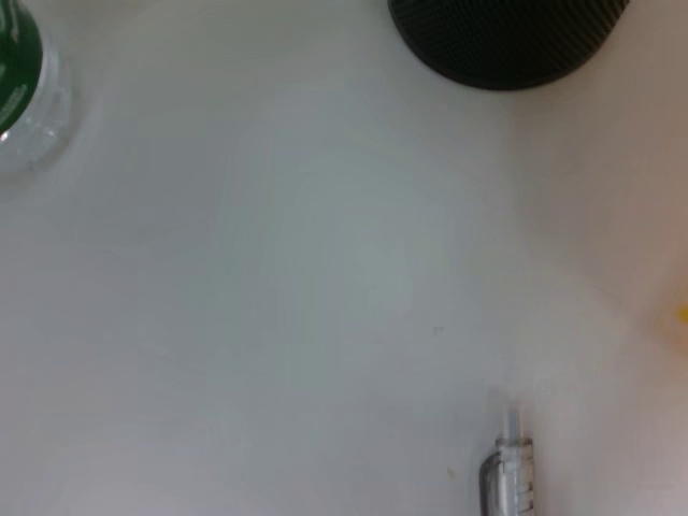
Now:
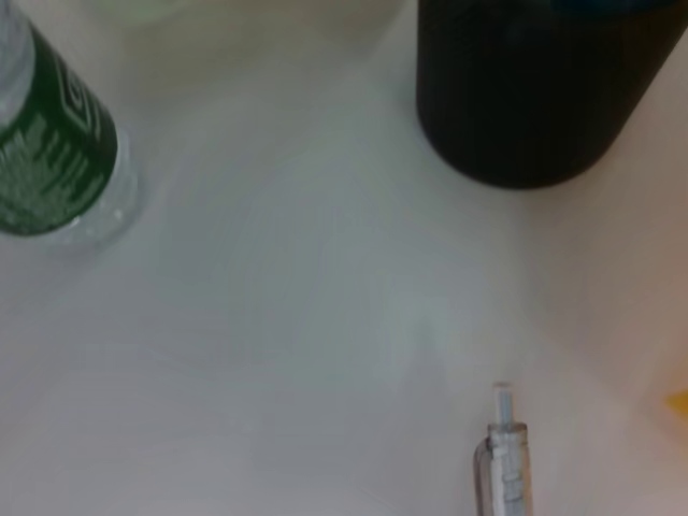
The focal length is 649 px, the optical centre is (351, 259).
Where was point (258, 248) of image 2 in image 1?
[216, 169]
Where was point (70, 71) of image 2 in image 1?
out of view
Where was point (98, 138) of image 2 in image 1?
[16, 39]
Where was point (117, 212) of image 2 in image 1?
[48, 130]
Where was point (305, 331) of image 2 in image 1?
[274, 260]
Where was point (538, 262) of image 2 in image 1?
[531, 173]
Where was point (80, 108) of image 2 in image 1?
out of view
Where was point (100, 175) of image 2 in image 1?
[23, 85]
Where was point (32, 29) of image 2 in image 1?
out of view
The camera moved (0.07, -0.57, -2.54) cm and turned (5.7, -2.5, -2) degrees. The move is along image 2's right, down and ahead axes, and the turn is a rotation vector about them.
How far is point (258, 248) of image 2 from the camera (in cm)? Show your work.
Same point in image 1: (216, 169)
Lens distortion: small
Without the rotation = (216, 169) rotated by (-5.7, 2.5, 2) degrees = (248, 230)
Disparity in y = 230 - 248 = -18 px
Pixels from centre = 230 - 259 = -29 px
Depth = (focal length · move down - pixels from centre · move ahead) / disparity = (649 · (-0.57) - (-29) · (-2.54)) / (-18) = (-369.93 - 73.66) / (-18) = -443.59 / (-18) = 24.6 cm
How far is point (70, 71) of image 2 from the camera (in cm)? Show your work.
Same point in image 1: out of view, so can't triangulate
Estimated depth ≈ 20.8 cm
